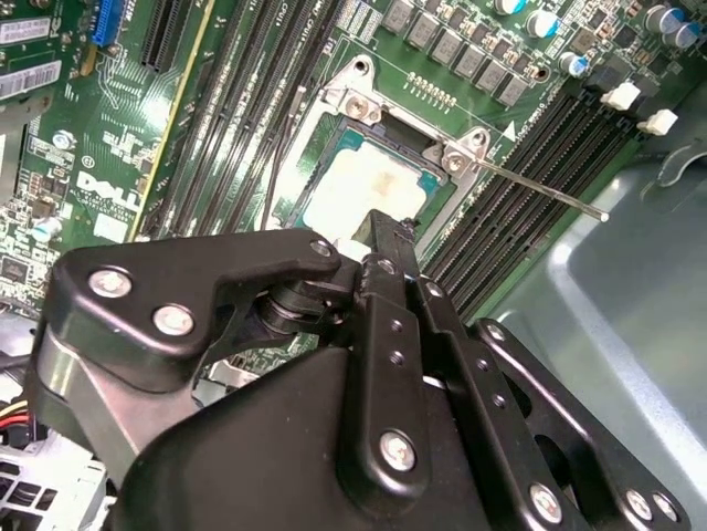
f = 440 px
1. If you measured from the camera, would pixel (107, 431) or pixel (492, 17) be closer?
pixel (107, 431)
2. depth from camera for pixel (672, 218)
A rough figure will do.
0.16 m
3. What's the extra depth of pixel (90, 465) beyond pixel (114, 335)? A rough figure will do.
0.18 m
